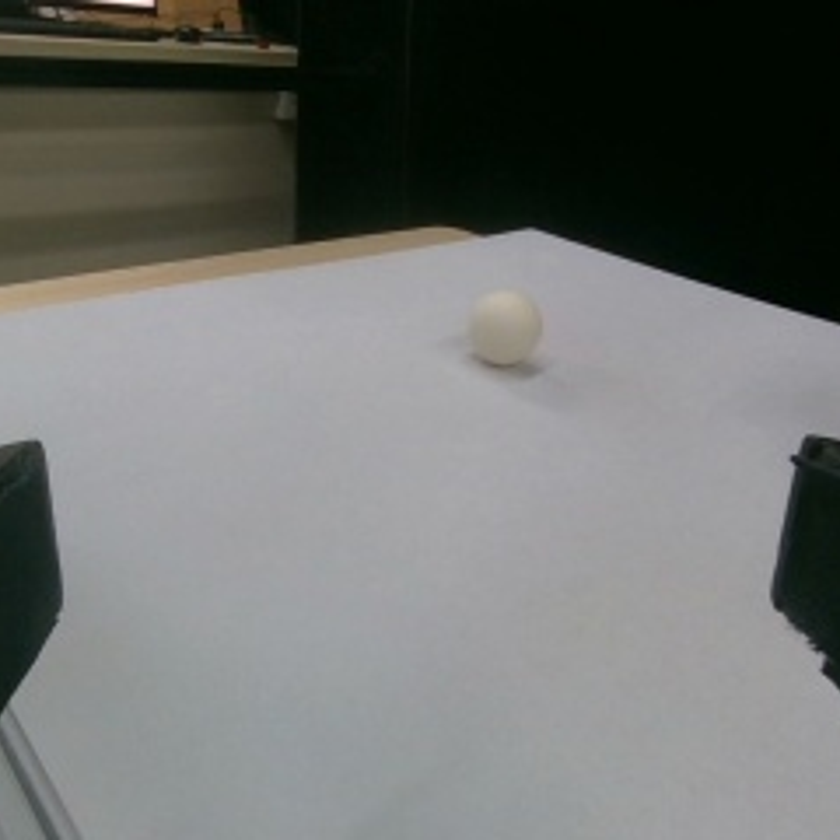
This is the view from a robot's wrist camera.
<question>I'd like to know the width of the white table tennis ball. [mm] No need to be exact. Number only.</question>
<answer>36</answer>
<question>Let me know the depth of the white table tennis ball. [mm] No need to be exact. Number only.</question>
<answer>395</answer>
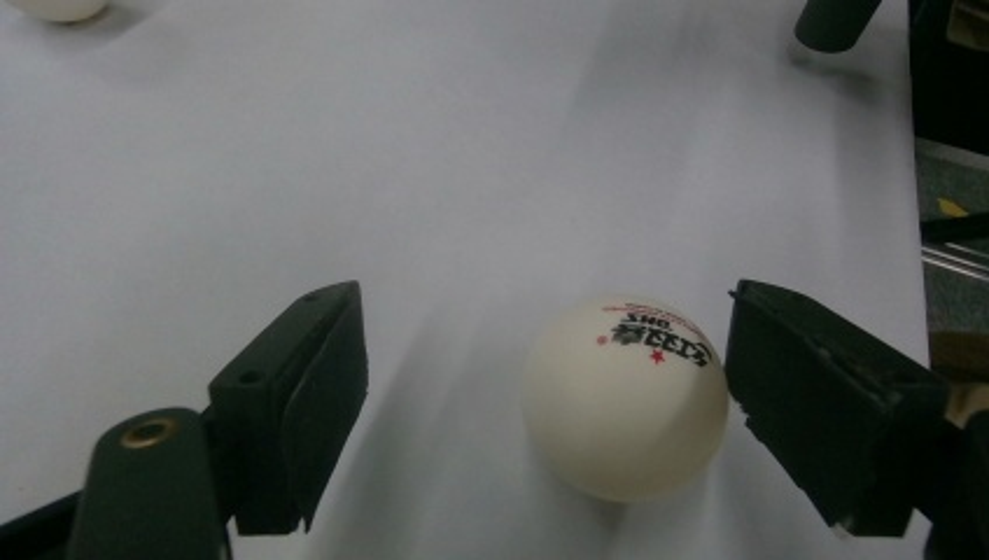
<question>Let me know the depth of the white table tennis ball at (626, 388). [mm] No need to be exact. Number only.</question>
<answer>86</answer>
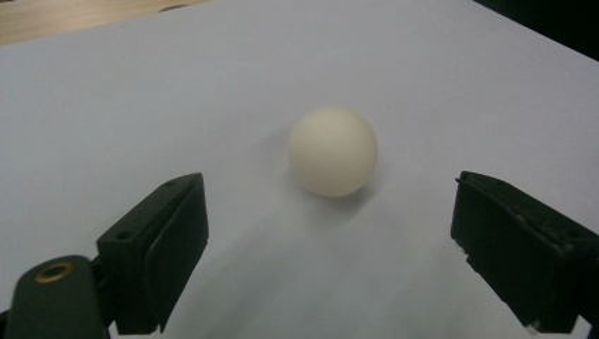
<question>Let me know the depth of the white table tennis ball. [mm] No need to be exact. Number only.</question>
<answer>121</answer>
